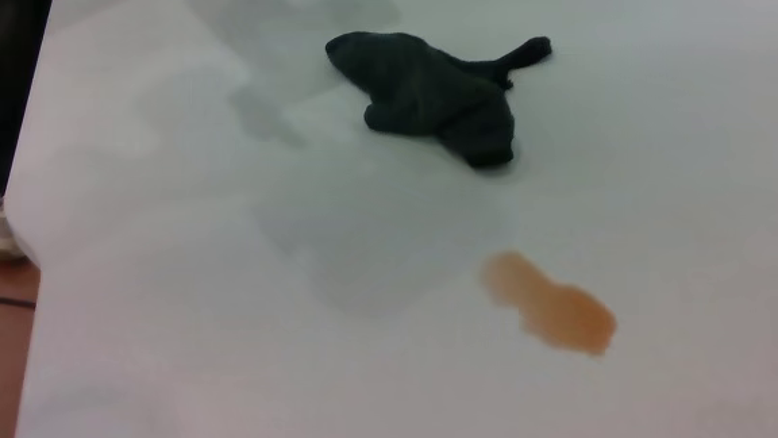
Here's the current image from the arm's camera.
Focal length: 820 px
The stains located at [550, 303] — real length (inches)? 2.6 in.
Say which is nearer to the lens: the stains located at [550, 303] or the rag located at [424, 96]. The stains.
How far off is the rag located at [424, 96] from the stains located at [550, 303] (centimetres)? 13.7 cm.
